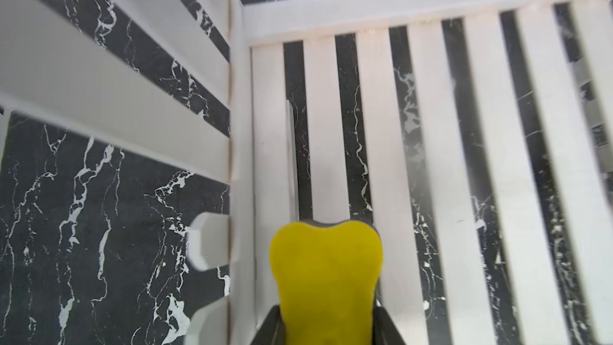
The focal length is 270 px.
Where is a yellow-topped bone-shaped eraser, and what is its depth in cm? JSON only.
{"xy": [324, 260], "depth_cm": 8.6}
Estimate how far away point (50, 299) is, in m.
0.281
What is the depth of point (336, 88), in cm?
15.0
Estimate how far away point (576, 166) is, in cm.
13.0
